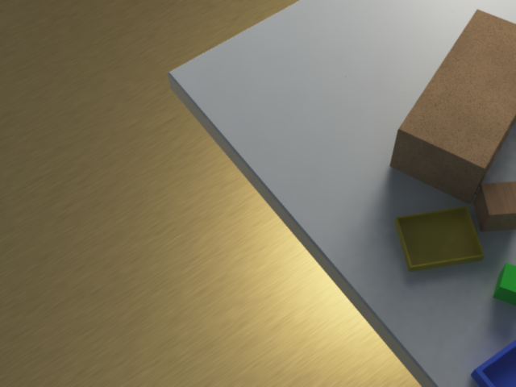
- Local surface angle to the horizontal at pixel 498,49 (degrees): 0
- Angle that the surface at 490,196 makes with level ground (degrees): 0
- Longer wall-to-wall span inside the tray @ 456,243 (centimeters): 6
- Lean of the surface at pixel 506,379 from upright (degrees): 90
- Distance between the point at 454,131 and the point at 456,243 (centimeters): 10
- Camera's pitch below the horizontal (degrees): 59
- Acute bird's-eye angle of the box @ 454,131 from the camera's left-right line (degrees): 57
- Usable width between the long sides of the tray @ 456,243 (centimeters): 5
